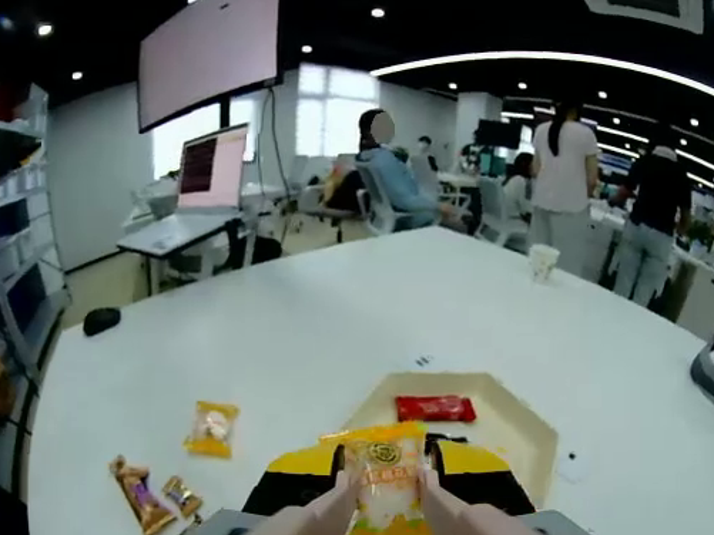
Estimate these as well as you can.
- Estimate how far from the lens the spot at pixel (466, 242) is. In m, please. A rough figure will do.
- 0.89 metres
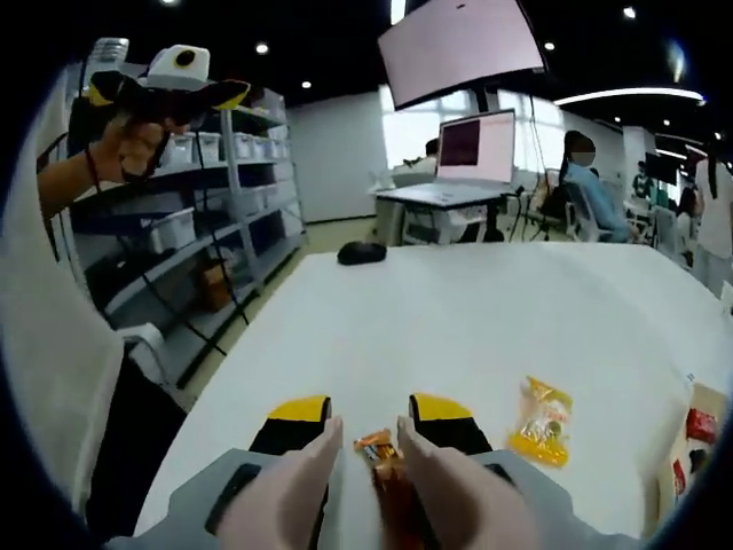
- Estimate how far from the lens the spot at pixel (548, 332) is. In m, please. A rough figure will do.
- 0.22 metres
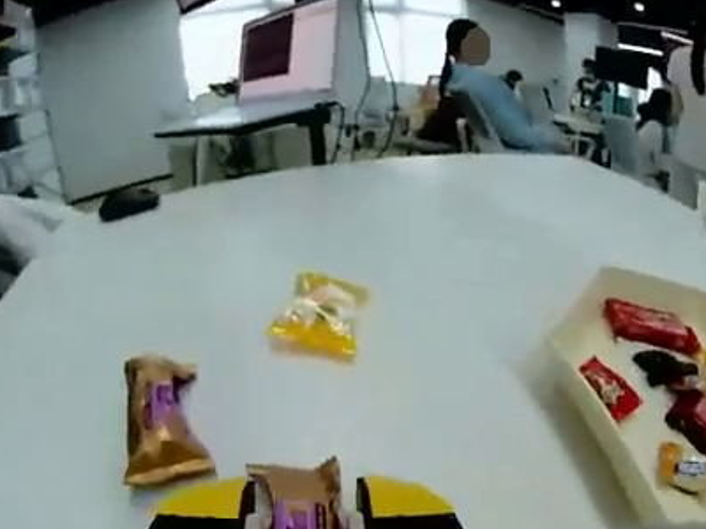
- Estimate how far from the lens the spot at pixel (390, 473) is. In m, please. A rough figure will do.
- 0.14 metres
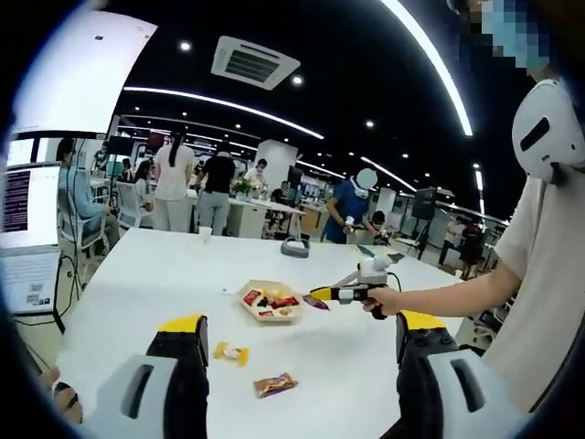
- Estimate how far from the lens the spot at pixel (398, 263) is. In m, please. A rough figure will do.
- 1.41 metres
